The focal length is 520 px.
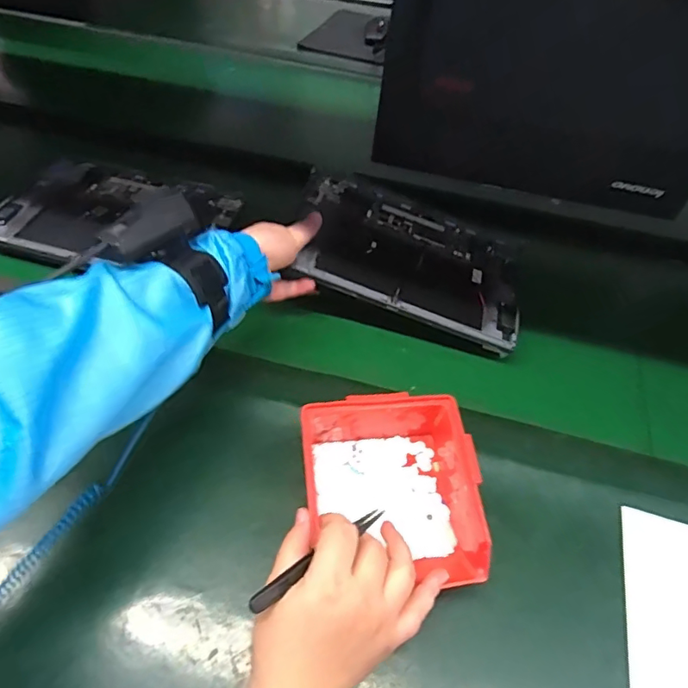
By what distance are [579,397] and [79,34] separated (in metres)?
0.987

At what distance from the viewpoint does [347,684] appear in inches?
11.92

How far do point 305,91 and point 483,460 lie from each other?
2.172ft

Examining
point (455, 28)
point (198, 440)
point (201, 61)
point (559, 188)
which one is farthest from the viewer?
point (201, 61)

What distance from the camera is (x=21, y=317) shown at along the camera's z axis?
29.3 centimetres

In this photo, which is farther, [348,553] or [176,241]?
[176,241]

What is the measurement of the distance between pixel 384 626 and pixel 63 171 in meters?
0.620

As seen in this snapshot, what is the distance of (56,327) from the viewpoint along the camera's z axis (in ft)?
0.985

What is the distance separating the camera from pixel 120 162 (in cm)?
64.7

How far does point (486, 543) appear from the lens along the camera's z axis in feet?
1.153

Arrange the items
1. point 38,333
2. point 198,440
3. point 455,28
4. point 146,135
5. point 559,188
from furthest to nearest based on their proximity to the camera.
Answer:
point 146,135 → point 559,188 → point 455,28 → point 198,440 → point 38,333

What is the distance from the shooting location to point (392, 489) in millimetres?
423

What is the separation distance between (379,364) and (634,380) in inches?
9.66

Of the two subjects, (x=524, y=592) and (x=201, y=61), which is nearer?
(x=524, y=592)

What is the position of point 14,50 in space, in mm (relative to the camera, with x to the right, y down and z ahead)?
(-555, -494, 870)

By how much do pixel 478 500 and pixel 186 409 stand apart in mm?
253

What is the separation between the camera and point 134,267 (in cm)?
37.5

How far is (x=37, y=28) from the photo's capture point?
0.917 metres

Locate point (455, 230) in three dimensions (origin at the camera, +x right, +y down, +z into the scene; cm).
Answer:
(12.6, -12.8, 58.5)

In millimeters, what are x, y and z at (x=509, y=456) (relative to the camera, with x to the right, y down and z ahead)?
(144, 97, 449)

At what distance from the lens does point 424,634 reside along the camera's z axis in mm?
383

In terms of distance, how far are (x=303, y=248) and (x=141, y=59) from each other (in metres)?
0.590

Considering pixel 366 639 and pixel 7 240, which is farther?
pixel 7 240
